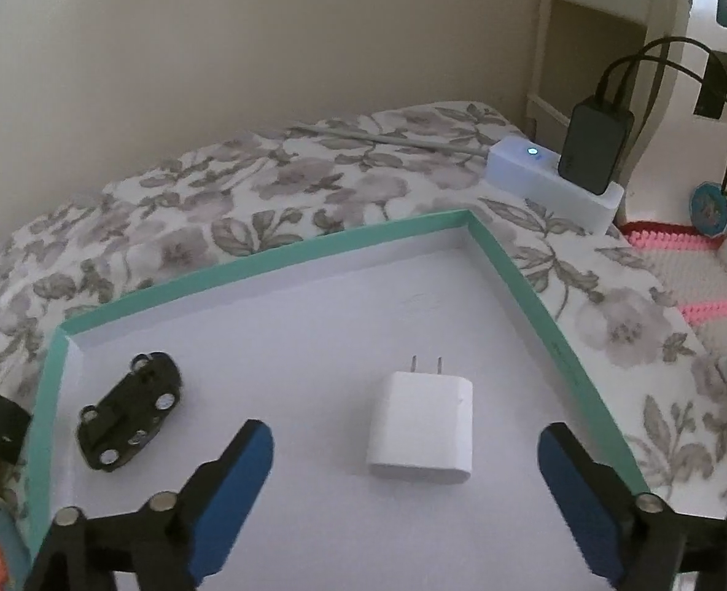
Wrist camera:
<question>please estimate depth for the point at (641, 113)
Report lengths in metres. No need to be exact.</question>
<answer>0.26 metres.</answer>
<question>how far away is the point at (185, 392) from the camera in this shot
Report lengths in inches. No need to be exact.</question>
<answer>7 inches.</answer>
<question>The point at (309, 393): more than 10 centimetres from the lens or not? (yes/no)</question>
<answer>Yes.</answer>
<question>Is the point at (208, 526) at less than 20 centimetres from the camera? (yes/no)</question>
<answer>Yes.</answer>
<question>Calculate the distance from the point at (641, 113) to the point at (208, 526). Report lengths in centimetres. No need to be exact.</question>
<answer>43 centimetres.</answer>
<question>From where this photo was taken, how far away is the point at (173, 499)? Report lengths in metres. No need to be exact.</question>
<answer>0.07 metres.</answer>
